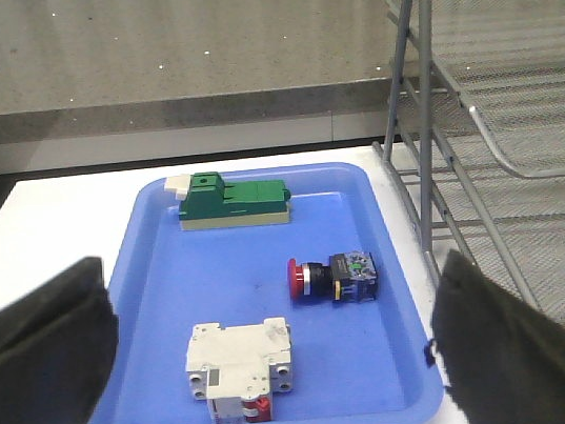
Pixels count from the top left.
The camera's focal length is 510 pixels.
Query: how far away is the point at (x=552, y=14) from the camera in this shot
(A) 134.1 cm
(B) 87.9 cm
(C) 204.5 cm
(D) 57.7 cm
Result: (D)
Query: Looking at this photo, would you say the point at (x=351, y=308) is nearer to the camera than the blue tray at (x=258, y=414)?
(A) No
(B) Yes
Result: (A)
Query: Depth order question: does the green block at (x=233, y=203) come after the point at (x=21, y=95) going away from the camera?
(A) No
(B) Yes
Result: (A)
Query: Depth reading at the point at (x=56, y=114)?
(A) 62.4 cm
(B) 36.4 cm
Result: (A)
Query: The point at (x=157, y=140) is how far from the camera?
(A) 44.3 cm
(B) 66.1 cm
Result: (B)
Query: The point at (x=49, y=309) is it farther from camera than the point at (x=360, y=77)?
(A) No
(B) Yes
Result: (A)
